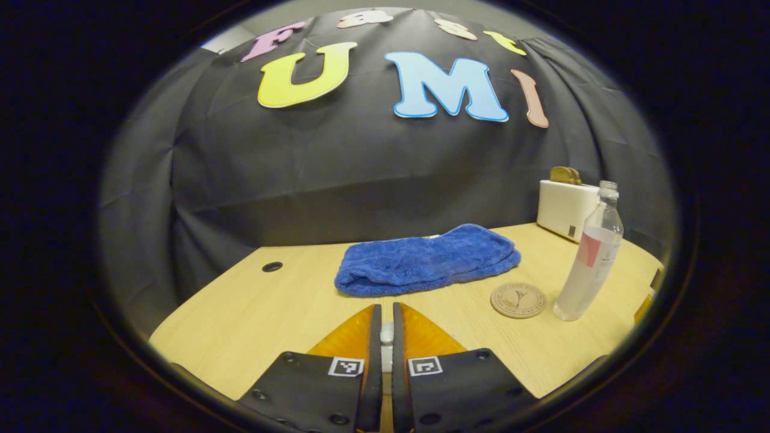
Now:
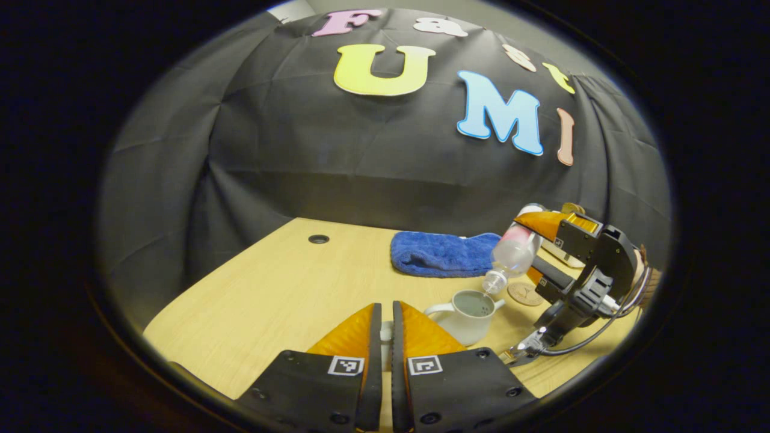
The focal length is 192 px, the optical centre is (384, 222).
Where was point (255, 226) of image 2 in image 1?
[226, 261]
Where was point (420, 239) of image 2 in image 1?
[373, 250]
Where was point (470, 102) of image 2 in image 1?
[403, 82]
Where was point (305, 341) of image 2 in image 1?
[233, 372]
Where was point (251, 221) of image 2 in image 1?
[221, 256]
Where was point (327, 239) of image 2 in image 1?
[281, 266]
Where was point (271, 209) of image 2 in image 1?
[237, 243]
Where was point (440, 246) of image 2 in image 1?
[394, 255]
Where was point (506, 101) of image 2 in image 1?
[448, 71]
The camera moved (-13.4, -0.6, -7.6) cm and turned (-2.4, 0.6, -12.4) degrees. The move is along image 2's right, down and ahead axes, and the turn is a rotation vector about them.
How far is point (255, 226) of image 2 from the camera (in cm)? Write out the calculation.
In image 1: (226, 261)
Lens distortion: too large to triangulate
Depth: about 60.4 cm
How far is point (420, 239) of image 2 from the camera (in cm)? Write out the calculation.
In image 1: (373, 250)
Lens distortion: small
Corrected for the turn = (373, 250) rotated by (2.4, -0.6, 12.4) degrees = (366, 239)
Shift in x = 366 - 420 = -54 px
Pixels from centre = 366 - 384 = -18 px
Depth = (focal length * move right - pixels from centre * move ahead) / shift = (192 * (-13.4) - (-18) * (-7.6)) / (-54) = (-2572.8 - 136.8) / (-54) = -2709.6 / (-54) = 50.2 cm
